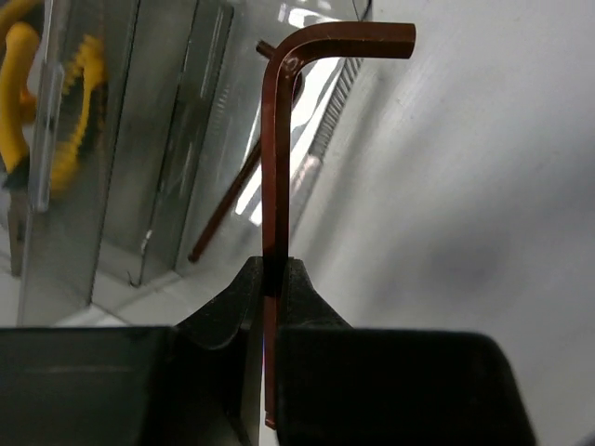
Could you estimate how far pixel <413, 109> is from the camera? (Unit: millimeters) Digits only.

268

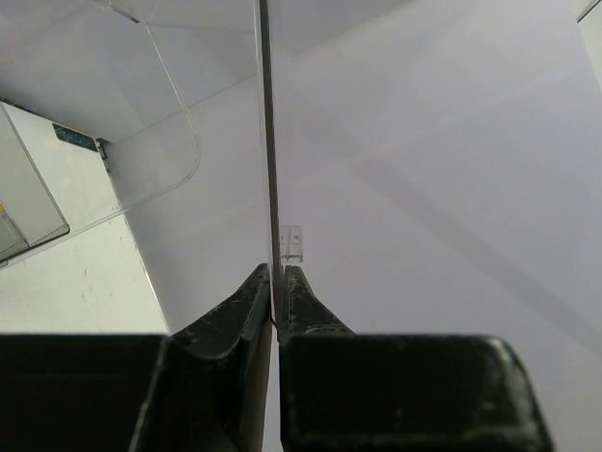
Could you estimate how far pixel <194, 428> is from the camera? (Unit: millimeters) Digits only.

44

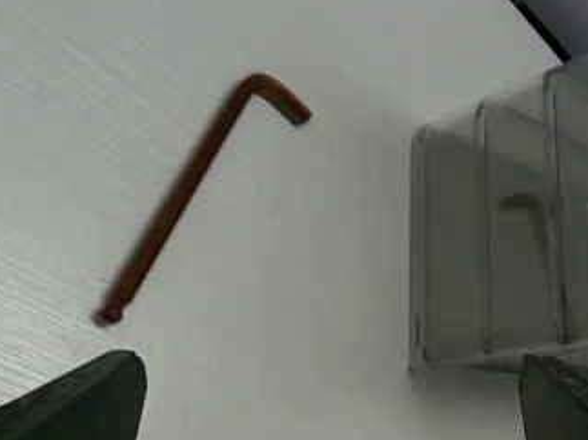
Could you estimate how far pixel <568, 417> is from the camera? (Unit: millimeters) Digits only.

109

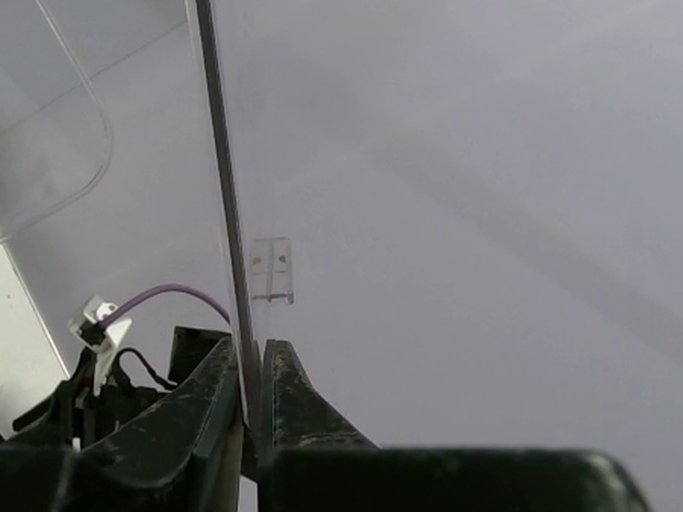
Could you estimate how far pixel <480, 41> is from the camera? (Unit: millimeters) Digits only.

747

